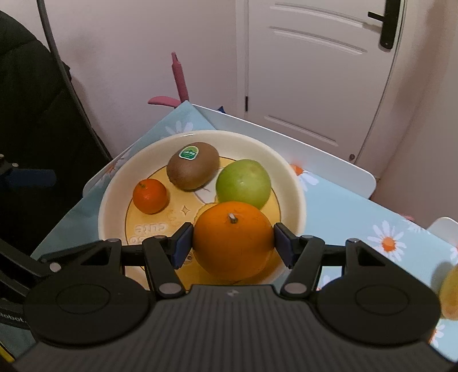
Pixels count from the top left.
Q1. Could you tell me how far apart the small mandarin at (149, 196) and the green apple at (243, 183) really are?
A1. 93 millimeters

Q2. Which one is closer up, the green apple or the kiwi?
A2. the green apple

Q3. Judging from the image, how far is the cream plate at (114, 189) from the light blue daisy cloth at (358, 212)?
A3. 274 millimeters

